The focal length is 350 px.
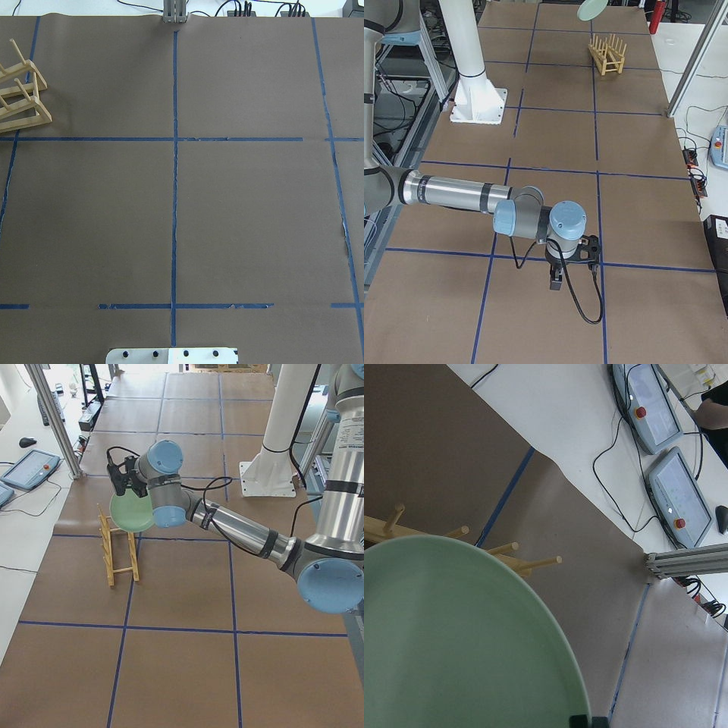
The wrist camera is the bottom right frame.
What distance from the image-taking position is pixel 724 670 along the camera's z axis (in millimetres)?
961

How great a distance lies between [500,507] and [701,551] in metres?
0.41

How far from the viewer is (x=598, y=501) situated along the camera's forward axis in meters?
0.90

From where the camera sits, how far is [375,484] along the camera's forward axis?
1.580ft

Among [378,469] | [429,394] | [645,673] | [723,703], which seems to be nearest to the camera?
[378,469]

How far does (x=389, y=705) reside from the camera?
206 mm

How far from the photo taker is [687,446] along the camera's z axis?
1.20 m

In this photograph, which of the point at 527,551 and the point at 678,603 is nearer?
the point at 527,551

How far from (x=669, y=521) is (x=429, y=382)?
0.74 metres

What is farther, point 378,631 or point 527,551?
point 527,551

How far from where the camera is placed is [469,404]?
0.58m

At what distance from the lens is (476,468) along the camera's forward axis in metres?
0.58

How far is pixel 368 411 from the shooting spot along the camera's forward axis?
0.49 m

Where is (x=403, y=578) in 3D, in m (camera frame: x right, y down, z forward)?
(-0.086, 0.020, 0.219)

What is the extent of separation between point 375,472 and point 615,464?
0.64 metres

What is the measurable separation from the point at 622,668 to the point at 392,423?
0.60m

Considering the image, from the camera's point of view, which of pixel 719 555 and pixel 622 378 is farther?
pixel 622 378

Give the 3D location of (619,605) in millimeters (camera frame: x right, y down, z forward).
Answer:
(156, 126, 736)

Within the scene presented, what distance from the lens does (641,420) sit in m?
1.00

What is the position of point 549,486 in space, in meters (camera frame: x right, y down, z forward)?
(0.007, -0.112, 0.663)

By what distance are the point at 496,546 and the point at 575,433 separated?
0.44 m

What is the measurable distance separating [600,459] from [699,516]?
0.44 m

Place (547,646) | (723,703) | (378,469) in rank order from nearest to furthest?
(547,646)
(378,469)
(723,703)
